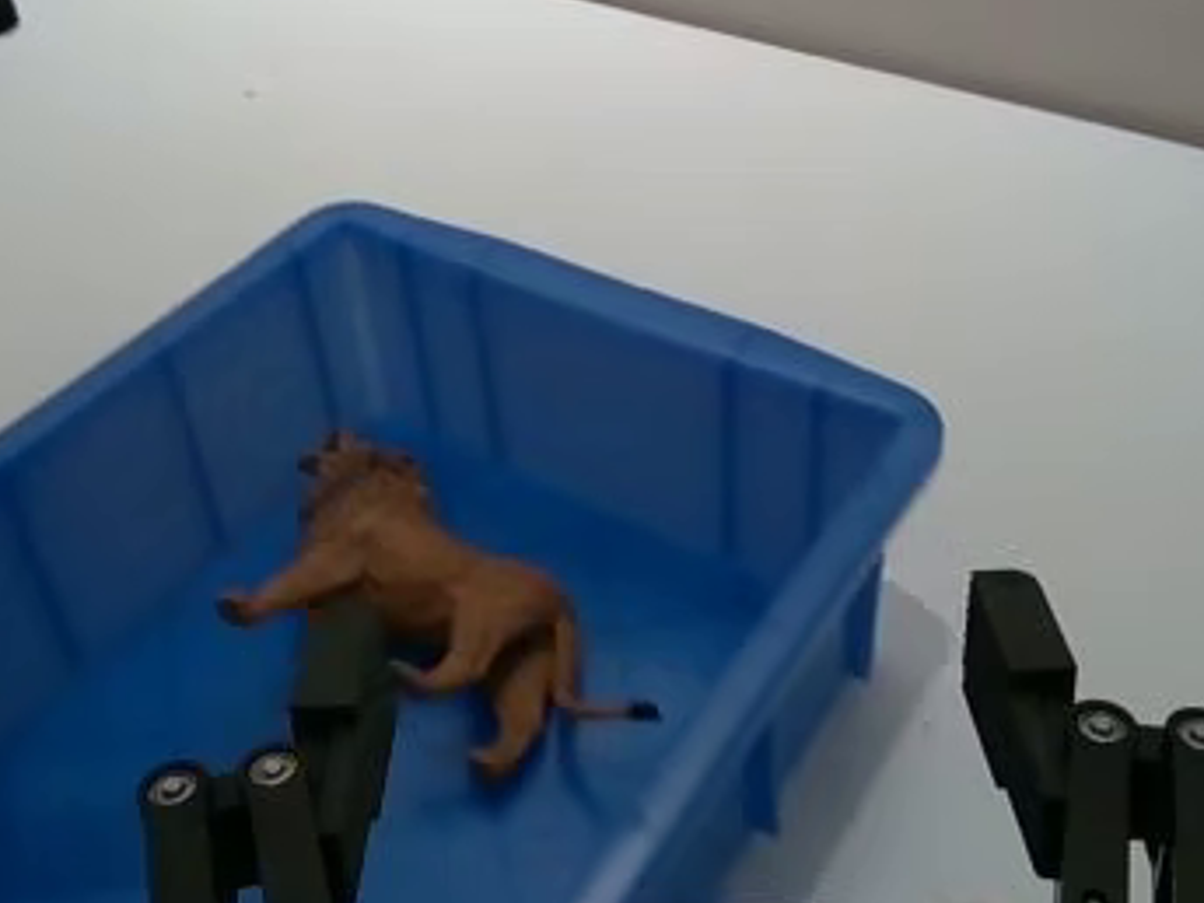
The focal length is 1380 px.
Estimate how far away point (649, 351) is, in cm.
32.9
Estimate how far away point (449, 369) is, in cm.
37.7
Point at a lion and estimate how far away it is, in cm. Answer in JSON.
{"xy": [418, 593], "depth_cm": 32.3}
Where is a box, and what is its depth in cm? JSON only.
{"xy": [645, 337], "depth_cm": 32.7}
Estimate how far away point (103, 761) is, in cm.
31.2
